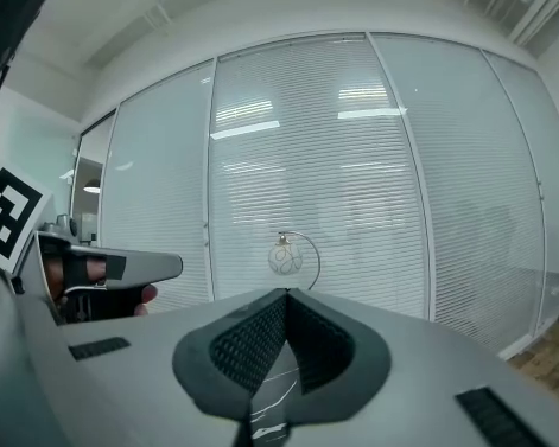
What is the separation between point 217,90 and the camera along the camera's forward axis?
95.7 centimetres

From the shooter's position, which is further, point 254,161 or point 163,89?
point 163,89

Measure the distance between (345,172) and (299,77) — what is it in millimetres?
648

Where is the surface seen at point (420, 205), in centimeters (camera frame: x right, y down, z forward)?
(65.4, -6.9, 68.9)

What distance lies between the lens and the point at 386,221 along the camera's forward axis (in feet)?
2.421

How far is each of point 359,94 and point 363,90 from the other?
1.56 inches

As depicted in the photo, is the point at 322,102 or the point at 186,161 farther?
the point at 186,161

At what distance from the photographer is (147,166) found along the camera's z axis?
1.051 m

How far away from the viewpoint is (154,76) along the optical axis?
1.120 metres

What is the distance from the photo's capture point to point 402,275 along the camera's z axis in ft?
2.356

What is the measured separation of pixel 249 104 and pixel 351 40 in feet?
2.711

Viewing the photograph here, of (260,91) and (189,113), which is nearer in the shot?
(260,91)

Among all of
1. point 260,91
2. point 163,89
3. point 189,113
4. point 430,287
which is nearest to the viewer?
point 430,287

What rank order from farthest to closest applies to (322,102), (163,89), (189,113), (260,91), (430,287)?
(163,89) → (189,113) → (260,91) → (322,102) → (430,287)

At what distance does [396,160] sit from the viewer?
718 mm

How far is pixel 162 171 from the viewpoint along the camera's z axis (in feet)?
3.327

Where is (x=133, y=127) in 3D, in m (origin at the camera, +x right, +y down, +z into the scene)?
(-1.227, -0.755, 1.131)

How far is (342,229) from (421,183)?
1.448 ft

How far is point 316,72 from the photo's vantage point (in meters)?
0.818

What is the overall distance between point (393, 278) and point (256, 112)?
1116 mm

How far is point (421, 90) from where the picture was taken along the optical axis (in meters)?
0.656

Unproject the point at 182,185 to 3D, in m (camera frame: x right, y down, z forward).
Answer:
(-0.573, -0.212, 0.969)

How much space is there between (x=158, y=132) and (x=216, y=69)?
61.3 centimetres
